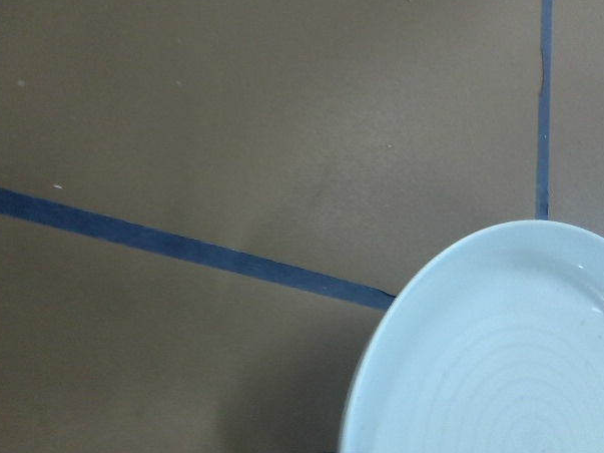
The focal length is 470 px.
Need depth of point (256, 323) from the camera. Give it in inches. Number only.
8.2
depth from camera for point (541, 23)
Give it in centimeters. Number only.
32.9
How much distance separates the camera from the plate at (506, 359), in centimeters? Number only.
20.4
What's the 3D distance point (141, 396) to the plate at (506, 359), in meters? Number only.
0.155
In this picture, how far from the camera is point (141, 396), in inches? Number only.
7.3
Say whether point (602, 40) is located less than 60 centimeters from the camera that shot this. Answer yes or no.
Yes.
